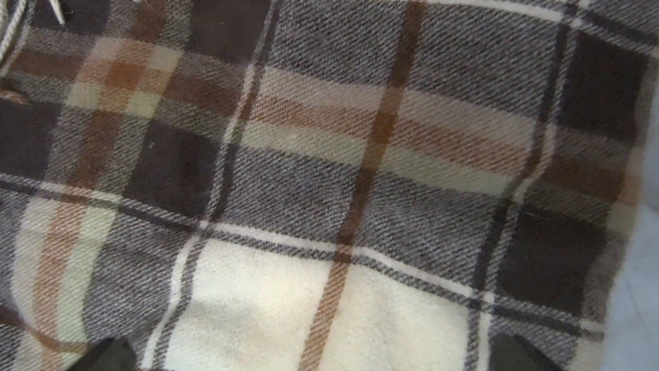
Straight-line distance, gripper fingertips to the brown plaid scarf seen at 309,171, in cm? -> Around 10.4 centimetres
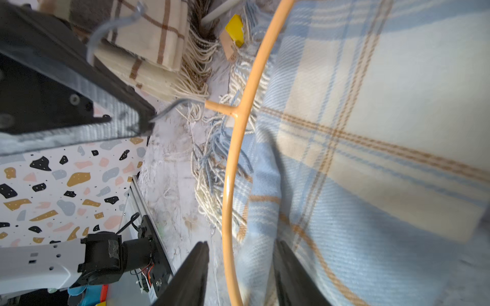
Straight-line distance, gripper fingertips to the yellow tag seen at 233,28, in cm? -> Around 33.5 centimetres
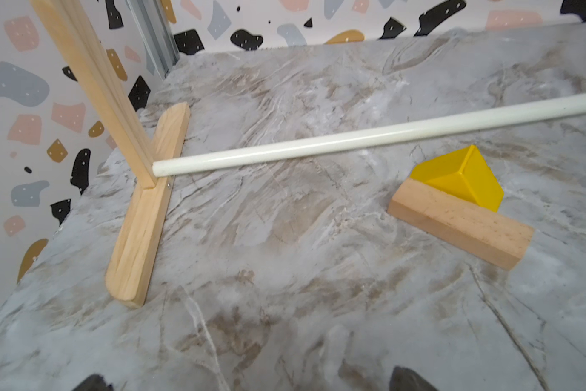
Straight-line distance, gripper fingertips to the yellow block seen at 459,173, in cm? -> Around 17.3 centimetres
